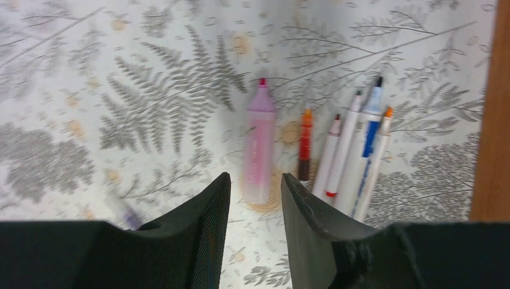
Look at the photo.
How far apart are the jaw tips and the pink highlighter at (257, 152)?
~5.9 centimeters
